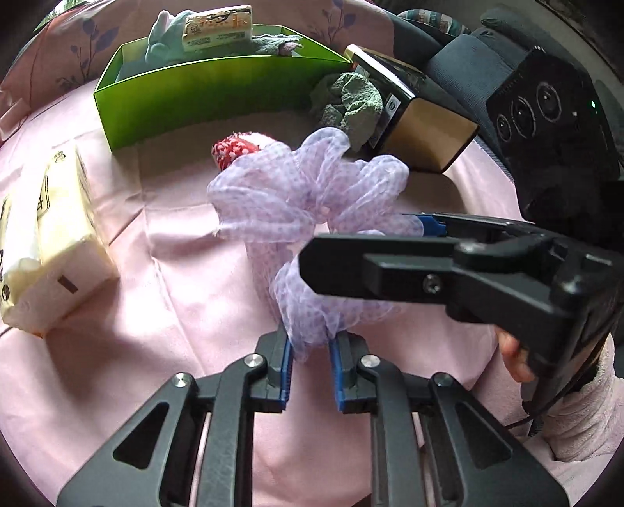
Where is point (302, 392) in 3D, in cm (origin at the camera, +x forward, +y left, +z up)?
(11.5, 0.6, -7.4)

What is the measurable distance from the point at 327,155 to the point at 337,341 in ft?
0.274

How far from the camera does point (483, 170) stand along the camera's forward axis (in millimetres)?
364

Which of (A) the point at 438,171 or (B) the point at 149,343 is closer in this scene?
(B) the point at 149,343

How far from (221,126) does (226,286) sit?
0.540 feet

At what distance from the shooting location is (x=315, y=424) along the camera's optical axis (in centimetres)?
10.7

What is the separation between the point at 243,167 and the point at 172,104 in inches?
5.67

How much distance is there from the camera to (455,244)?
53 millimetres

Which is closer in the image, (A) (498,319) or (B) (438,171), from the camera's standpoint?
(A) (498,319)

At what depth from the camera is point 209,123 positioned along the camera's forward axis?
0.644ft

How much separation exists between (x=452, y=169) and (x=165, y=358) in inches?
15.11

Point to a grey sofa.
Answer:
(460, 58)

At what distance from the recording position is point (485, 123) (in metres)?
0.525

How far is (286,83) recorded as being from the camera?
202 millimetres

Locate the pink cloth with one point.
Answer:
(116, 351)

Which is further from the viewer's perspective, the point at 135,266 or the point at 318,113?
the point at 318,113

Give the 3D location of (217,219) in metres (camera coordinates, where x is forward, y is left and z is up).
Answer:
(0.151, 0.064, 0.024)

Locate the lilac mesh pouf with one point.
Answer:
[312, 210]

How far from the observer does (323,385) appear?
4.70 inches

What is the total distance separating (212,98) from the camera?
0.578ft
